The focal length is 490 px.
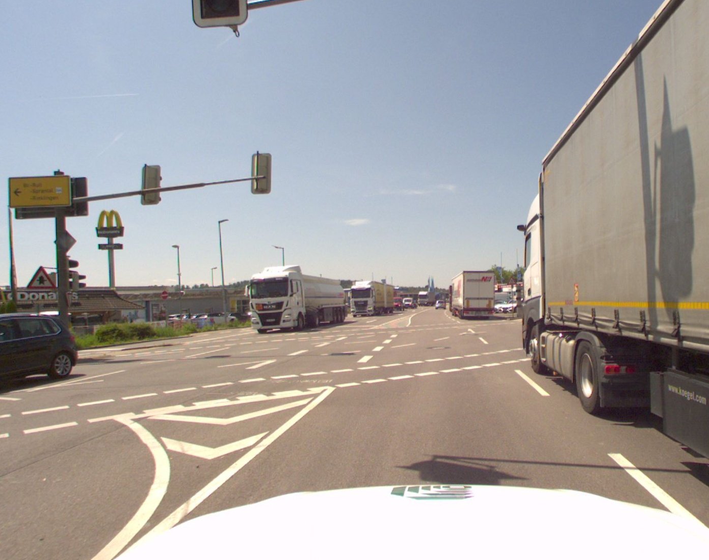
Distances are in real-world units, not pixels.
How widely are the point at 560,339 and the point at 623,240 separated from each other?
9.56 feet

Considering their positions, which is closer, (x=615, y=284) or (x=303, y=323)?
(x=615, y=284)

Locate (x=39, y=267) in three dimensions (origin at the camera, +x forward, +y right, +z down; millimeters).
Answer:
(17569, -9924, -357)

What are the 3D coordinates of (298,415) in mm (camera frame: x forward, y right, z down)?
(6797, -704, 1807)

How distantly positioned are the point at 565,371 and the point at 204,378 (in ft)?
23.8

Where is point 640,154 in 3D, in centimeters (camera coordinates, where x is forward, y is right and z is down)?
(442, 274, -119)

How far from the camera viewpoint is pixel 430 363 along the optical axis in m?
11.9

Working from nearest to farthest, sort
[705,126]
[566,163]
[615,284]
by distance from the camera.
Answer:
1. [705,126]
2. [615,284]
3. [566,163]

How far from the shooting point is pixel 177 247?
4879 cm

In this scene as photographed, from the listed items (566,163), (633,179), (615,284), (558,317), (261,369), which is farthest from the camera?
(261,369)

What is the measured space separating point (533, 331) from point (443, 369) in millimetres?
2146

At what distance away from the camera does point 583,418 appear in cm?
578

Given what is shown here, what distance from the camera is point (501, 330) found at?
23.3m

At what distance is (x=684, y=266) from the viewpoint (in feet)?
11.7

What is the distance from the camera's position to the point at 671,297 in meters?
3.77

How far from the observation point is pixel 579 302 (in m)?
6.31

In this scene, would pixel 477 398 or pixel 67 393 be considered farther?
pixel 67 393

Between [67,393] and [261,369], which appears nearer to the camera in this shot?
[67,393]

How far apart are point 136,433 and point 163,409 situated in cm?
147

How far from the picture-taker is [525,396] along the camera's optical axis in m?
7.32

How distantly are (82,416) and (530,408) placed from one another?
20.6 feet

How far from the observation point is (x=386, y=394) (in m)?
8.05

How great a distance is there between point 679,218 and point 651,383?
2196 mm
